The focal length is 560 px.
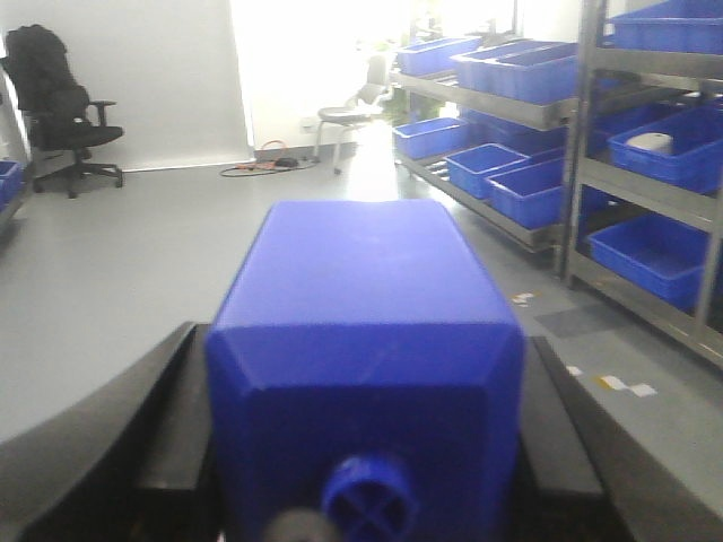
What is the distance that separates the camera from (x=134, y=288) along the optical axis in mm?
2495

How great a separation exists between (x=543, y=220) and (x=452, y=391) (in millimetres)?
2433

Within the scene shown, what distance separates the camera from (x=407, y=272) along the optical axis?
91mm

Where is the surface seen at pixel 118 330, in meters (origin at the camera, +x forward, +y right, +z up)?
(2.166, -0.904, -0.325)

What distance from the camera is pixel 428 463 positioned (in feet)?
0.24

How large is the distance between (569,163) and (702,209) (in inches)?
23.50

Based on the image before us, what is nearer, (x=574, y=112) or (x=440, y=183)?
(x=574, y=112)

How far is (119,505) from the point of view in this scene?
0.07 metres

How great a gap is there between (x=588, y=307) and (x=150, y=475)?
7.562 feet

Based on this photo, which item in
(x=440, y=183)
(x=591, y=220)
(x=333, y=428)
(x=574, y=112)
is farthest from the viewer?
(x=440, y=183)

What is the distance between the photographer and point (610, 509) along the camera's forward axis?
6.6 centimetres

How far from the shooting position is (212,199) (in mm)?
3610

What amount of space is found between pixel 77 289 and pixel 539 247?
80.21 inches

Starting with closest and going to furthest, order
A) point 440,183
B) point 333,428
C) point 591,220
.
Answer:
point 333,428
point 591,220
point 440,183

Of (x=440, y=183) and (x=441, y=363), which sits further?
(x=440, y=183)

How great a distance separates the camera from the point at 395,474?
0.07m

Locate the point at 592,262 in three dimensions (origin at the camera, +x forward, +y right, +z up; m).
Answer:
(2.117, 0.912, -0.060)

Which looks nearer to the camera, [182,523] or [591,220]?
[182,523]

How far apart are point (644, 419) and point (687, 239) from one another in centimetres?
78.5

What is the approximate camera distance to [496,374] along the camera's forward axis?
0.07m

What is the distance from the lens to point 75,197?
3.77 metres

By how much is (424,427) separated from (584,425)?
2.8 centimetres

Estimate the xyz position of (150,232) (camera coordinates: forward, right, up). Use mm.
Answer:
(3138, -1128, 83)
